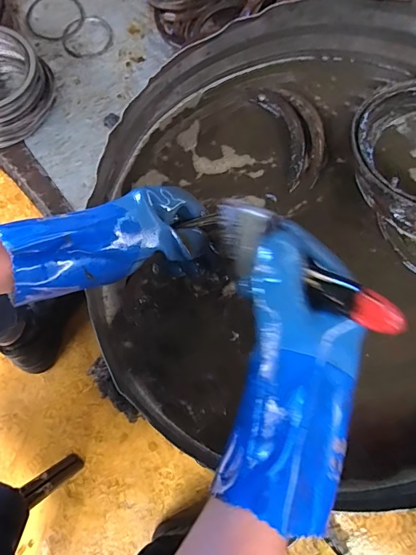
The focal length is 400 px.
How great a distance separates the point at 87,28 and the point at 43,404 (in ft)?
2.776

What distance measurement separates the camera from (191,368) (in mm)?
471

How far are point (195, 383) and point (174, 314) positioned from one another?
86 mm

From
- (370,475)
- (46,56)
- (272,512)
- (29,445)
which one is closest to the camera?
(272,512)

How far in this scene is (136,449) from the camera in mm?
717

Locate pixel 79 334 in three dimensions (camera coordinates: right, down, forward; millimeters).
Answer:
(-258, 117, 763)

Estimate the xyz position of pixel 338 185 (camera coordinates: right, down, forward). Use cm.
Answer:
(16.5, -11.7, 55.6)

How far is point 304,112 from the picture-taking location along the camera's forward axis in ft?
1.852

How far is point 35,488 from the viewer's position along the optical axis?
1.844 feet

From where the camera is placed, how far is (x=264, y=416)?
0.927ft

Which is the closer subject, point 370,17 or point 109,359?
point 109,359

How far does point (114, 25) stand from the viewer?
96.2cm

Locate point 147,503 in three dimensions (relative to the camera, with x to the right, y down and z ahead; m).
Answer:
(-0.114, 0.414, 0.696)

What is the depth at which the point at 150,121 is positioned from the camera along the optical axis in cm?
53.1

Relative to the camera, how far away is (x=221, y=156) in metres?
0.543

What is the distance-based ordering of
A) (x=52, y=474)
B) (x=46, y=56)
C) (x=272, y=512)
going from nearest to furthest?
1. (x=272, y=512)
2. (x=52, y=474)
3. (x=46, y=56)

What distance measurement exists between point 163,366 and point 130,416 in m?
0.298

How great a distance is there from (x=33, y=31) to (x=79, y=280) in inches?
33.83

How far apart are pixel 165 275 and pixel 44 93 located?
0.560 m

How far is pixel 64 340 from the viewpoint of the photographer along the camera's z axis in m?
0.762

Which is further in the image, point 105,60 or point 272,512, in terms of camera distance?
point 105,60

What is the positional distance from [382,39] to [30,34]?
0.761m
